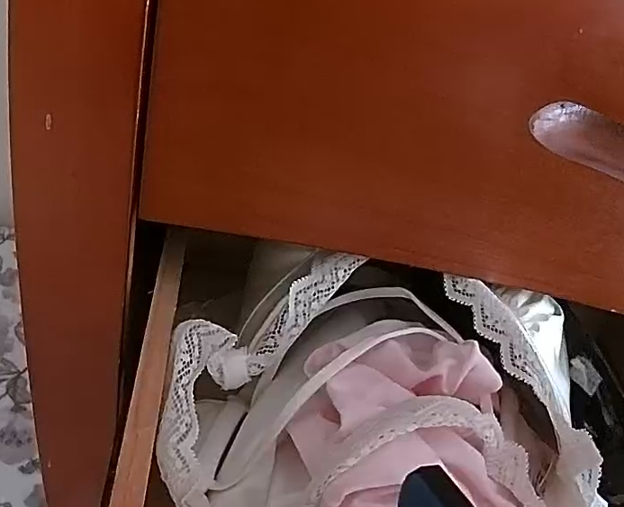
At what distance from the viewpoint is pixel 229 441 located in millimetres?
214

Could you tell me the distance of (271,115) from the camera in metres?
0.18

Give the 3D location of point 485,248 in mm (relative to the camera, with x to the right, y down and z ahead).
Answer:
(72, -3, 221)

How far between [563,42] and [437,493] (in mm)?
157

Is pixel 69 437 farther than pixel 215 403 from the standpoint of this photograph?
Yes

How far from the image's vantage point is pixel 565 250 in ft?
0.74

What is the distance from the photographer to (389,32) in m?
0.17

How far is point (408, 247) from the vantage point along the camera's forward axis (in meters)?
0.22

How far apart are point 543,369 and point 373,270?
8.6 centimetres

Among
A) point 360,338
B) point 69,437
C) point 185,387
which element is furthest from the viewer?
point 69,437

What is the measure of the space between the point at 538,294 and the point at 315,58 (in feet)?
0.51

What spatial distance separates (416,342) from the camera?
0.21 metres

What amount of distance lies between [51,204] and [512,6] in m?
0.18

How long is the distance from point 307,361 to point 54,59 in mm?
145

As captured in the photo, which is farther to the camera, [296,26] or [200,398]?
[200,398]

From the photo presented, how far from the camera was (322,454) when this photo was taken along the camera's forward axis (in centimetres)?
17.9

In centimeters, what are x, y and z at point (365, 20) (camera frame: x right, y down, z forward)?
(2.0, -7.4, 16.7)

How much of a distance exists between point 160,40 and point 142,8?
13 mm

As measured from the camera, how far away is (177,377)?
0.633 ft

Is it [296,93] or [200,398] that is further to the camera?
[200,398]

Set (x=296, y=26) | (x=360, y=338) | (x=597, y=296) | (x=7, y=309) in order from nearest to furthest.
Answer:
(x=296, y=26), (x=360, y=338), (x=597, y=296), (x=7, y=309)

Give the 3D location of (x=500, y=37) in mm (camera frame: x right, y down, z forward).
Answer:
(68, -73, 173)

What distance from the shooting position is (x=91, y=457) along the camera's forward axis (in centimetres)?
27.5
